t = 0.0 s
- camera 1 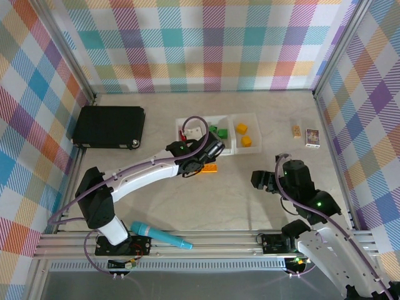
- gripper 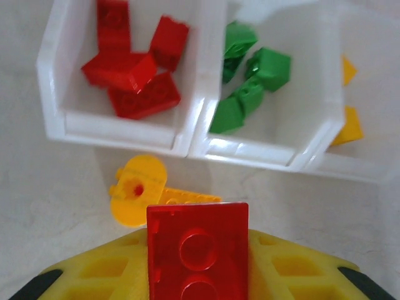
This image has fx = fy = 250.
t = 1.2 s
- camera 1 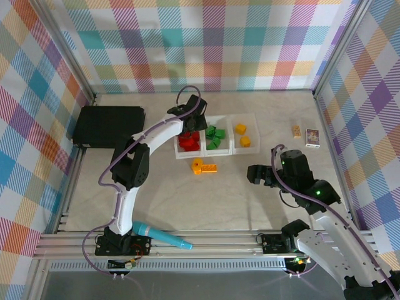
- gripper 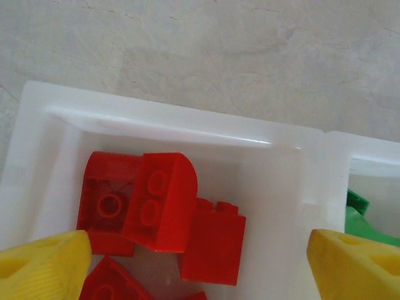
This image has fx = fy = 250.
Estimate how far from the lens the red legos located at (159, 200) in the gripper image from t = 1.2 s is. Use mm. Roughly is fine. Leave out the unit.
123

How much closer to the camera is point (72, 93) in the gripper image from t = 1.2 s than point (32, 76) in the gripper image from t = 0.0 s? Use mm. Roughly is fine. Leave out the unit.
146

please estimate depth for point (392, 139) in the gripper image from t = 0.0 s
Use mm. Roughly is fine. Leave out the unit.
277

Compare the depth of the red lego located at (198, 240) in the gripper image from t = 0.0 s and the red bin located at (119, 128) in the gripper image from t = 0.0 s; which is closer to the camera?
red lego

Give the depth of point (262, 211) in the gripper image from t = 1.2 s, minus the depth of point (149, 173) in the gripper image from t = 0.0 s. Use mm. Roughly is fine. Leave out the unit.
-74

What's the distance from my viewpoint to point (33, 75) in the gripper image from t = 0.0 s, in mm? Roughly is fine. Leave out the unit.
237

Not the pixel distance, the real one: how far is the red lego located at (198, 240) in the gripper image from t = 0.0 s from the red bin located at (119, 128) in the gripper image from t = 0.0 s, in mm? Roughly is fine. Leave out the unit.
154

